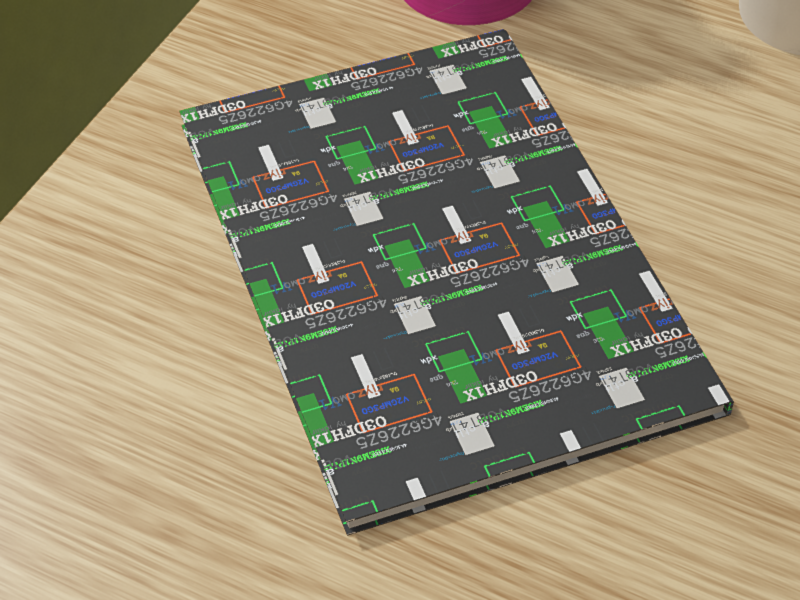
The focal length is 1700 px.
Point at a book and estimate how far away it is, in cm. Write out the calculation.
Position in the image: (443, 279)
Endpoints: (267, 338), (609, 200)
Apparent span = sqrt((609 - 267)^2 + (338 - 200)^2) = 369 px
Real span: about 14.9 cm
Distance from the camera = focal length * real span / apparent span = 1700 * 14.9 / 369 = 68.6 cm
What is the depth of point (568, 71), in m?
0.735
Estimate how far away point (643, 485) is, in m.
0.597
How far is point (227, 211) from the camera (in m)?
0.670
